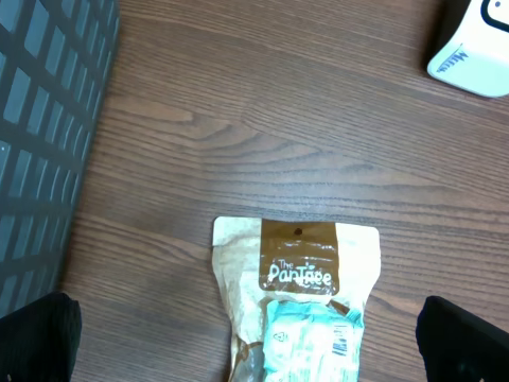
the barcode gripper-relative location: right 79 millimeters, down 144 millimeters, forward 126 millimeters
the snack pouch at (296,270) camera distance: 296 millimeters
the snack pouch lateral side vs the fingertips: right
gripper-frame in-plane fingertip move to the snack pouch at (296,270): right 47 millimeters, down 118 millimeters
